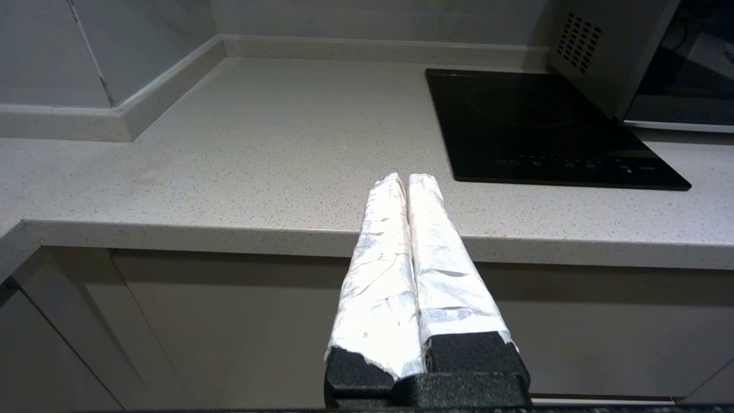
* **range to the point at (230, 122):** 22.4 inches
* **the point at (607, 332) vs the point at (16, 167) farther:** The point at (607, 332)
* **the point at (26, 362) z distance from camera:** 17.6 inches
